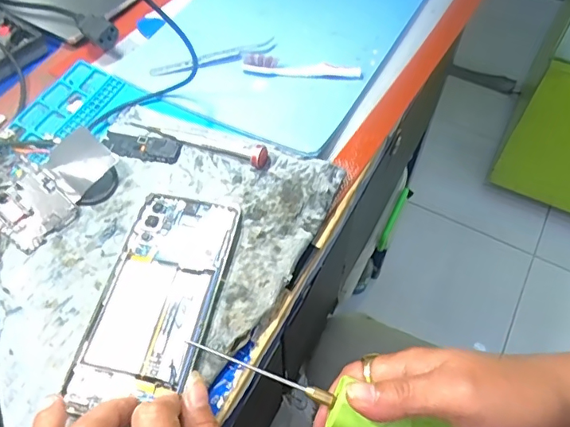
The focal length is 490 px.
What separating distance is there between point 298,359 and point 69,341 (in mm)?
260

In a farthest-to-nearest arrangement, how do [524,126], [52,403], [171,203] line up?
[524,126] > [171,203] > [52,403]

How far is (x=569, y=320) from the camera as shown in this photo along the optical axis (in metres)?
1.208

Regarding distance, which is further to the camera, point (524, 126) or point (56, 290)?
point (524, 126)

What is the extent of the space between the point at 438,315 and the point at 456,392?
1313mm

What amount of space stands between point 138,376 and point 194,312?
50 mm

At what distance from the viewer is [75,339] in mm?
316

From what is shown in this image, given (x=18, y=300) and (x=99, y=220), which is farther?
(x=99, y=220)

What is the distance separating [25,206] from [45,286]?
6.5cm

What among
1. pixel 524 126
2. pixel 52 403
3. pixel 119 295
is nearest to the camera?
pixel 52 403

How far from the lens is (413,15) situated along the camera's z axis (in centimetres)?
51.7

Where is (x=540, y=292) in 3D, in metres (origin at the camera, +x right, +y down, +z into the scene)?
(0.645, 0.199, 1.242)

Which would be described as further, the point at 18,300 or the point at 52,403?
the point at 18,300

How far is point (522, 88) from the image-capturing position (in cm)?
158.5

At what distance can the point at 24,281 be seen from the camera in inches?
13.34

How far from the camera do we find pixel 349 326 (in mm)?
619

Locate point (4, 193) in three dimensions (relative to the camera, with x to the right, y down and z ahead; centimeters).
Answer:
(-20.5, -1.5, 36.0)

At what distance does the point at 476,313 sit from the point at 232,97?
4.075 feet

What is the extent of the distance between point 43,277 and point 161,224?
0.087m

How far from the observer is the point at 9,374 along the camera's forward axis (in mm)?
304

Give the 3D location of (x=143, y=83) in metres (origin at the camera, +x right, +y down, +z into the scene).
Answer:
(-0.132, -0.121, 0.458)

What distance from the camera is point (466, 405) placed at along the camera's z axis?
0.845 feet

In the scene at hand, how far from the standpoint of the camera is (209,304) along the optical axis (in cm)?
32.0
